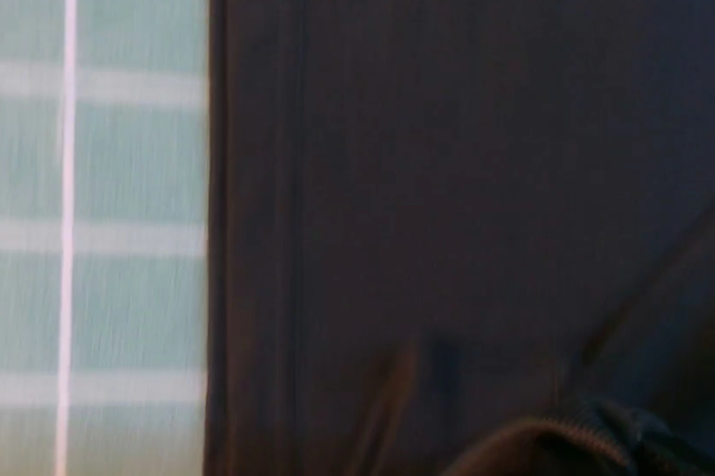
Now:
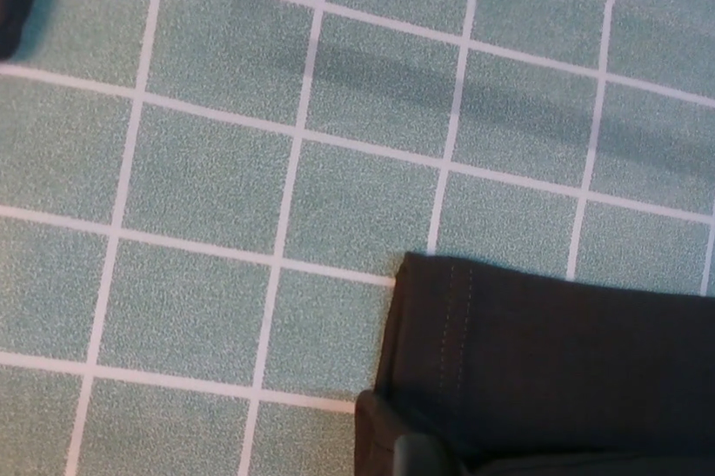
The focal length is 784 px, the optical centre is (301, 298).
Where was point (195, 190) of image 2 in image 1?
out of view
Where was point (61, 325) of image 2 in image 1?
out of view
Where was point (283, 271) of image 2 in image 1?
out of view
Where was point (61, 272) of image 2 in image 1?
out of view
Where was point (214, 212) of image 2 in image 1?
out of view
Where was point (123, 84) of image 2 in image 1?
out of view
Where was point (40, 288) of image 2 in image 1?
out of view
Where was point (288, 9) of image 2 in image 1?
out of view
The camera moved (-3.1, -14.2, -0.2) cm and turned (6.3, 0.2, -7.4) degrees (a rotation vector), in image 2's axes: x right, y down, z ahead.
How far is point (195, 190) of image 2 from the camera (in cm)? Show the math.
Match in image 1: out of view, so can't triangulate
Depth ≈ 22.9 cm
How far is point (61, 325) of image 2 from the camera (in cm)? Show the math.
Match in image 1: out of view, so can't triangulate
Depth ≈ 21.9 cm
